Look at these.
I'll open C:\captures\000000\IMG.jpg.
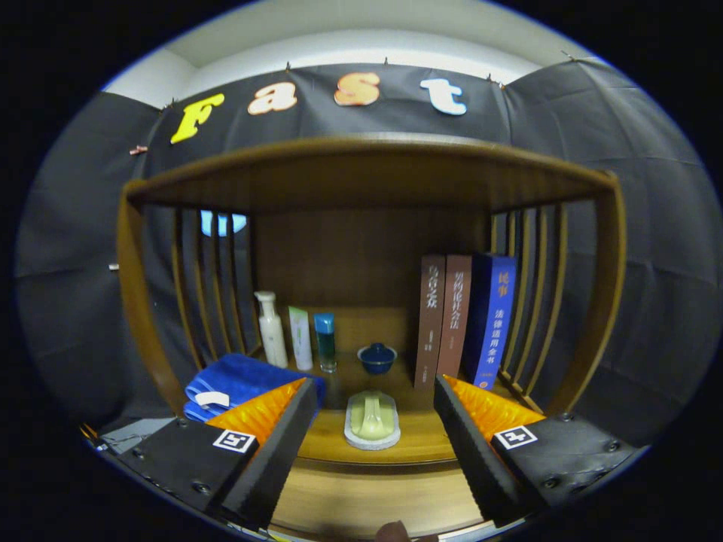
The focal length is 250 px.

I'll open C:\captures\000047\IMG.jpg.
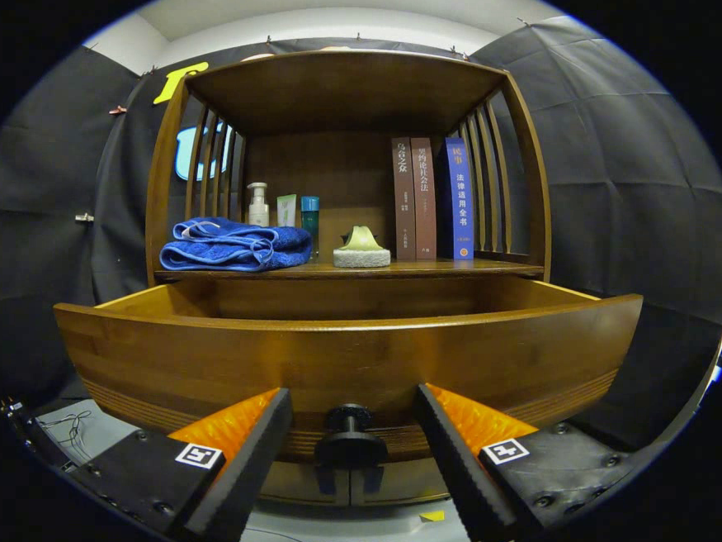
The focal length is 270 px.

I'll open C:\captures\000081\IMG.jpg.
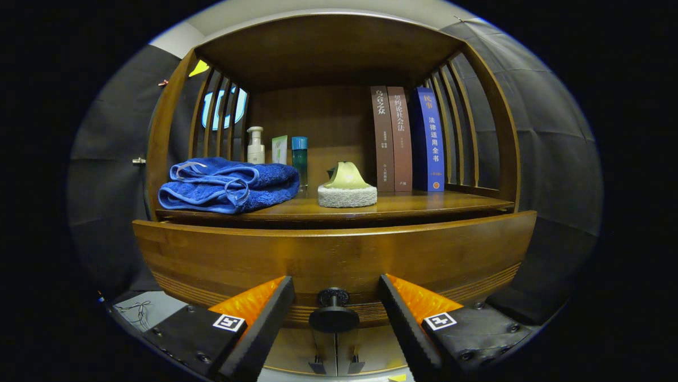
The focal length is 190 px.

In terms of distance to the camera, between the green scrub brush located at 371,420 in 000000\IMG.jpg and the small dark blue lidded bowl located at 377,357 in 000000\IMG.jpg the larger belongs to the small dark blue lidded bowl.
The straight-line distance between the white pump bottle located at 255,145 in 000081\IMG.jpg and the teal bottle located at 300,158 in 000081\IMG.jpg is 11.5 centimetres.
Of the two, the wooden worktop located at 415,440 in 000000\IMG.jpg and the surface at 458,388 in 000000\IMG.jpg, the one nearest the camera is the surface at 458,388 in 000000\IMG.jpg.
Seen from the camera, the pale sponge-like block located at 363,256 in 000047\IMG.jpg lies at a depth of 32.2 centimetres.
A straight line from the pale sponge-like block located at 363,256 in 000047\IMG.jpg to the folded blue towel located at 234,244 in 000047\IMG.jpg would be 15.6 centimetres long.
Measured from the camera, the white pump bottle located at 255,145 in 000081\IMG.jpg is 39.4 centimetres away.
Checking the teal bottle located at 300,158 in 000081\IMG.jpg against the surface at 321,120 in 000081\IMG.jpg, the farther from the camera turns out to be the surface at 321,120 in 000081\IMG.jpg.
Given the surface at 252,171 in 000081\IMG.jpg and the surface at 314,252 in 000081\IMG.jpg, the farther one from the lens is the surface at 252,171 in 000081\IMG.jpg.
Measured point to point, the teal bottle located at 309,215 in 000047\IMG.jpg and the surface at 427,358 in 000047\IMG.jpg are 44.5 centimetres apart.
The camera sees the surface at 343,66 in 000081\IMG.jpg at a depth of 37.1 centimetres.
